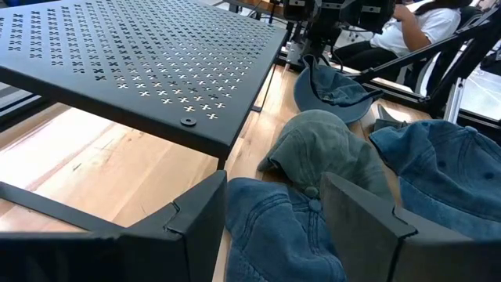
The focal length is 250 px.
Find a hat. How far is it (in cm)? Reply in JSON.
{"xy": [327, 92], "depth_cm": 62.0}
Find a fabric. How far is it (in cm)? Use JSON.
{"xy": [442, 157], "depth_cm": 38.6}
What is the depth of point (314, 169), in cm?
32.6
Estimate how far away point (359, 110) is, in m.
0.573
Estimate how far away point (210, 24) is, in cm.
30.8
